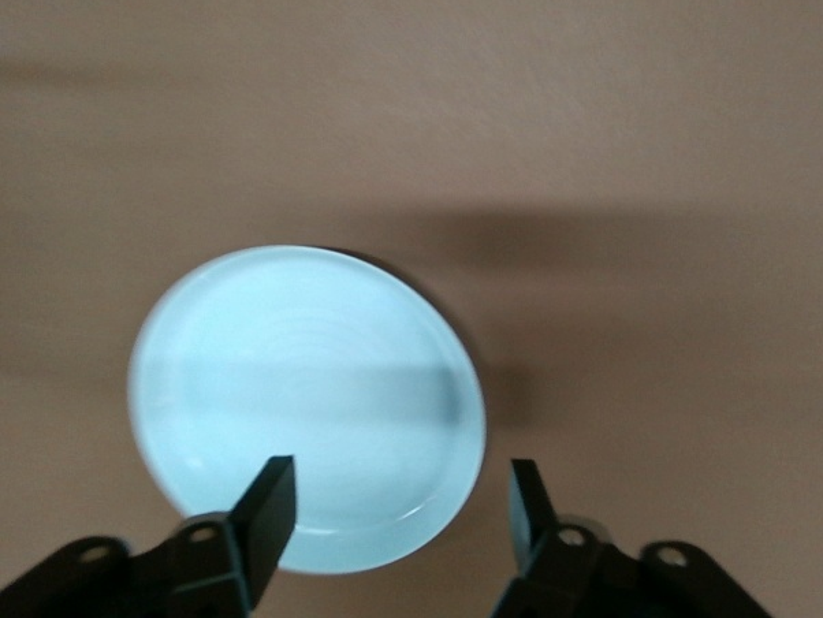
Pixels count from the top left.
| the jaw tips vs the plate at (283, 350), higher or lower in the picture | lower |
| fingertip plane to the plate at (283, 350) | 121 mm |
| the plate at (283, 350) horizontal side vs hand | left |
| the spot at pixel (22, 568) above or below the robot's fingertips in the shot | below |
